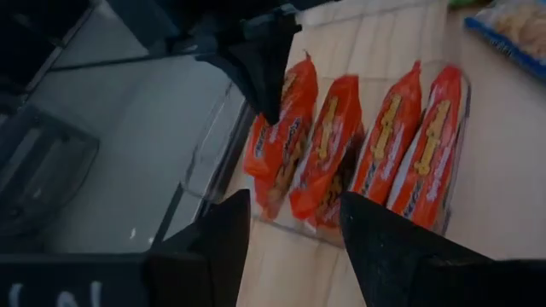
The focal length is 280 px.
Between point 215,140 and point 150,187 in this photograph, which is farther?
point 150,187

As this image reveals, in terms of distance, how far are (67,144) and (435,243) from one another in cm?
299.7

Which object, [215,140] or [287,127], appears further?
[215,140]

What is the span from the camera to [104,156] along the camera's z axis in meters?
2.264

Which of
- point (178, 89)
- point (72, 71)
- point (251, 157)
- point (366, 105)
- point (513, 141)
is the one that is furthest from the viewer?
point (72, 71)

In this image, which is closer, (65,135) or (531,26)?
(531,26)

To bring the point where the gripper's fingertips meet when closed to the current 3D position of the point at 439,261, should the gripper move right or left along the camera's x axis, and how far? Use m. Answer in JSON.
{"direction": "right", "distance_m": 0.024}

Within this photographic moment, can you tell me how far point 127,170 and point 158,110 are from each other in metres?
0.528

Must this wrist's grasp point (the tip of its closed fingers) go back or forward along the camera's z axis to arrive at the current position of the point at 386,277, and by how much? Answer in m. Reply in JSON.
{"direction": "back", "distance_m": 0.036}

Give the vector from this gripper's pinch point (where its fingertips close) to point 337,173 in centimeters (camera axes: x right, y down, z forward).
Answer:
(4.1, -0.5, 11.7)

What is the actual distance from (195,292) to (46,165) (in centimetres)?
295.6

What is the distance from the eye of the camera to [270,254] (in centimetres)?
33.1

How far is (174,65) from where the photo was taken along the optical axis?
7.904 ft

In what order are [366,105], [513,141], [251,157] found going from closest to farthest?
[251,157]
[513,141]
[366,105]

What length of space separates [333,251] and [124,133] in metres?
2.398

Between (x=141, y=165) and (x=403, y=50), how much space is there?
1.982m

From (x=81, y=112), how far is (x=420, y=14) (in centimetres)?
325.6

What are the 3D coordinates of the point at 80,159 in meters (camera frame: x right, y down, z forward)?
(-1.728, 0.025, 2.435)

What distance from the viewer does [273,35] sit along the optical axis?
0.197 m

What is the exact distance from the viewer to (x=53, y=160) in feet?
7.664

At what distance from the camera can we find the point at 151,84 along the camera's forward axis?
96.17 inches

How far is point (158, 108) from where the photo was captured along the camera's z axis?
2.213 m

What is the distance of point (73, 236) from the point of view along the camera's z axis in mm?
1970

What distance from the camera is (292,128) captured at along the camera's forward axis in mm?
229

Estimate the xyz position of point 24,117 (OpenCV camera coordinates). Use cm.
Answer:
(-199.1, -31.0, 217.2)

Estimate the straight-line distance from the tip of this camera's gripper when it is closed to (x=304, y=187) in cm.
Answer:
11.9

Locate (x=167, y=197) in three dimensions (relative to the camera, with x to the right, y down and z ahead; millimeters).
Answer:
(-666, 256, 1714)
